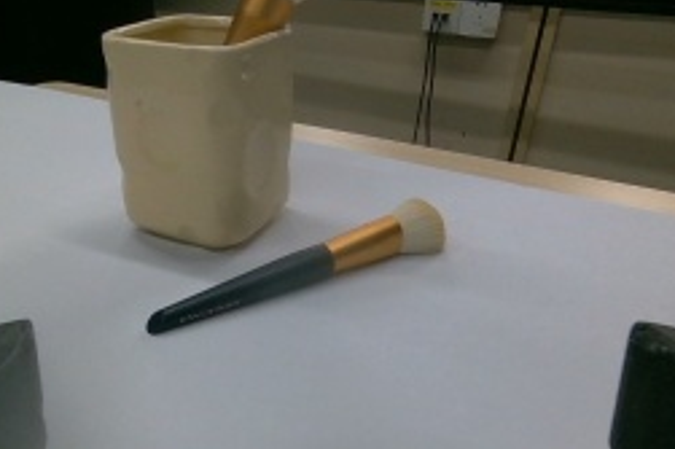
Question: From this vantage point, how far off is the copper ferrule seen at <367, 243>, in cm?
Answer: I'd say 30.8 cm.

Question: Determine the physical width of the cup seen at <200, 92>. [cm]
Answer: 9.4 cm or so.

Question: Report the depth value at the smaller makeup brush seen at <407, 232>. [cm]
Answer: Roughly 31.6 cm from the viewpoint.

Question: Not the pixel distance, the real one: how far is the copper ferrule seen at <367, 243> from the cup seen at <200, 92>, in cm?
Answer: Roughly 11.3 cm.

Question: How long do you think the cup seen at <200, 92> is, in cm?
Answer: About 13.4 cm, I think.

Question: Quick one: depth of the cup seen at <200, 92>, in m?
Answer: 0.274 m or so.

